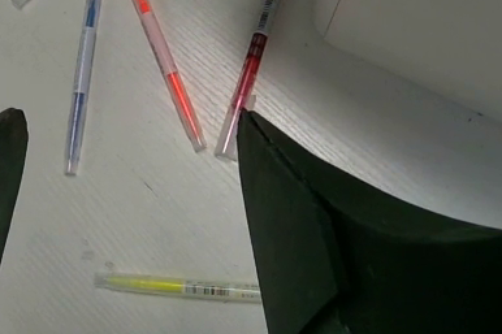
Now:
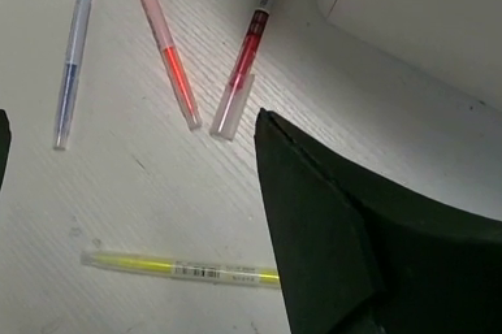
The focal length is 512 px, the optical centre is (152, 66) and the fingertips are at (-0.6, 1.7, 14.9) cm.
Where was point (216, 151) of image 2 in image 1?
[222, 172]
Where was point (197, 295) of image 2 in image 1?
[208, 314]
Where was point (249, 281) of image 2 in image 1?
[257, 298]
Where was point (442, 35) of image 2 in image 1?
[434, 51]
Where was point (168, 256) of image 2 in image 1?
[178, 276]
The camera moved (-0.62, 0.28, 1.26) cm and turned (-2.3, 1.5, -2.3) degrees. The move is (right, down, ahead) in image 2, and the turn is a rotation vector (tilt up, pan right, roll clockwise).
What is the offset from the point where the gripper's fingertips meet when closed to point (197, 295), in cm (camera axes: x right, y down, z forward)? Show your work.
Same point in image 1: (208, 314)
Lens distortion: small
Corrected for the turn = (208, 314) rotated by (2.3, -1.5, 2.3) degrees = (184, 290)
Disparity in x = 184 - 197 = -13 px
Pixels from centre = 184 - 152 = 32 px
Depth = (focal length × move right - pixels from centre × move ahead) / disparity = (512 × (-0.62) - 32 × 1.26) / (-13) = (-317.44 - 40.32) / (-13) = -357.76 / (-13) = 27.5 cm
Right of the camera ≈ 2.4 cm
Down from the camera ≈ 12.5 cm
From the fingertips = (right, down, depth) - fingertips = (2.4, 12.5, 27.5) - (-0.6, 1.7, 14.9) = (3.0, 10.8, 12.6) cm
Between the fingers? no
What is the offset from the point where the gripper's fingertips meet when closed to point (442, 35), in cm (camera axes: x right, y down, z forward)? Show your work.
Same point in image 1: (434, 51)
Lens distortion: small
Corrected for the turn = (434, 51) rotated by (2.3, -1.5, 2.3) degrees = (418, 42)
Disparity in x = 418 - 442 = -24 px
Pixels from centre = 418 - 152 = 266 px
Depth = (focal length × move right - pixels from centre × move ahead) / disparity = (512 × (-0.62) - 266 × 1.26) / (-24) = (-317.44 - 335.16) / (-24) = -652.6 / (-24) = 27.2 cm
Right of the camera ≈ 15.6 cm
Down from the camera ≈ -1.6 cm
From the fingertips = (right, down, depth) - fingertips = (15.6, -1.6, 27.2) - (-0.6, 1.7, 14.9) = (16.2, -3.3, 12.3) cm
Between the fingers? no
